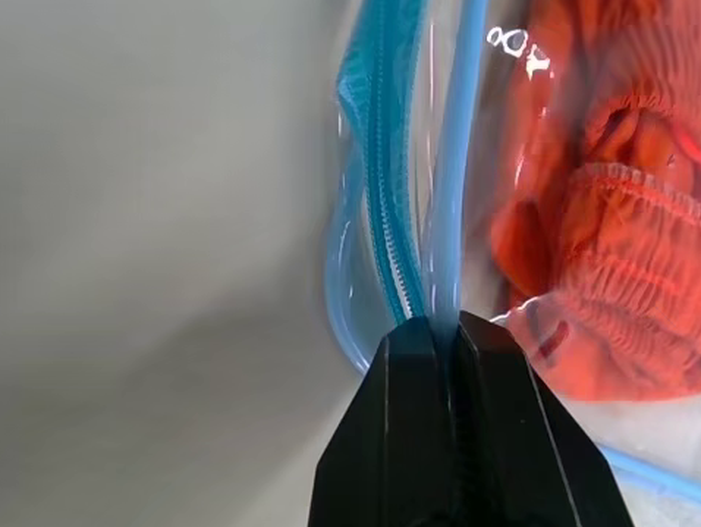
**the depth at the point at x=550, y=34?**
12.2 cm

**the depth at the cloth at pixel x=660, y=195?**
11.5 cm

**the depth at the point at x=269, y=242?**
11.0 cm

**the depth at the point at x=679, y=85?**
12.4 cm

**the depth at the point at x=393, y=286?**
9.1 cm

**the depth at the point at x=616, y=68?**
12.3 cm

